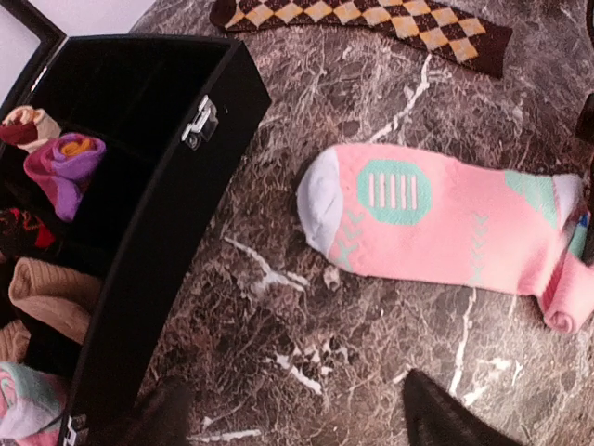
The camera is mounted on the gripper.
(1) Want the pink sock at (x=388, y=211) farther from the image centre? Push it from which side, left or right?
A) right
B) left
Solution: B
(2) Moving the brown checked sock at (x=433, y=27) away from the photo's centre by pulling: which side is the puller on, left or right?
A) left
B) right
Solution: B
